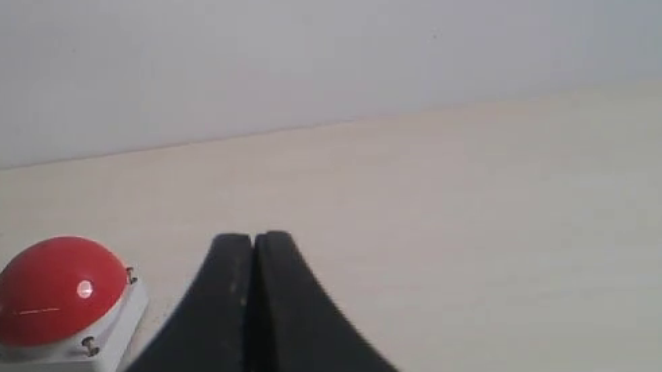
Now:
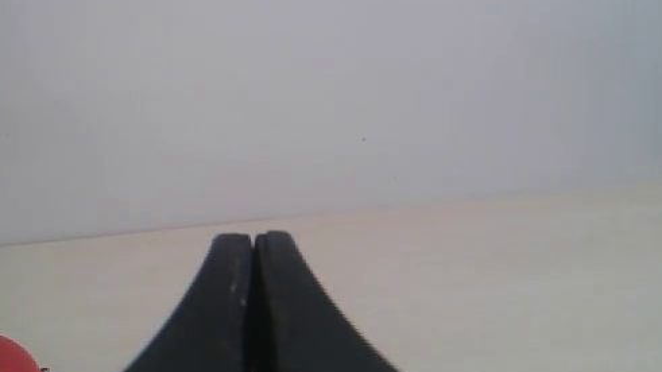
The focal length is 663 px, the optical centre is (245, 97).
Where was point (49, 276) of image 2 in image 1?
[125, 184]
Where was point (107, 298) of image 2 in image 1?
[182, 202]
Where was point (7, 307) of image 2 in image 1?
[89, 214]
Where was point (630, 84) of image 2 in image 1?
out of view
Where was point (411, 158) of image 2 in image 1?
[485, 50]
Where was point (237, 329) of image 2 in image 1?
on the gripper
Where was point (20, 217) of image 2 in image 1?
[93, 129]
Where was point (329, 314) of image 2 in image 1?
on the gripper
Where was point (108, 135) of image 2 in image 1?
[170, 45]
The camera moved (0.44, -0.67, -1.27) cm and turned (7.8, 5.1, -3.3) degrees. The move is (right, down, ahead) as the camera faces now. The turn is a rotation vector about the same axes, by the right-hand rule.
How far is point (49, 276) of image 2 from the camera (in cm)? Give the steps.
Same point in image 1: (125, 184)
Lens distortion: small
Corrected for the turn = (125, 184) rotated by (-7.8, -5.1, 3.3) degrees = (51, 272)
Disparity in y = 272 - 276 = -4 px, too small to triangulate
Depth by eye: about 65.3 cm
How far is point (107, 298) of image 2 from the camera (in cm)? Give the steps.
Same point in image 1: (182, 202)
Lens distortion: small
Corrected for the turn = (182, 202) rotated by (-7.8, -5.1, 3.3) degrees = (110, 293)
Disparity in y = 293 - 298 = -5 px, too small to triangulate
Depth by eye: about 60.3 cm
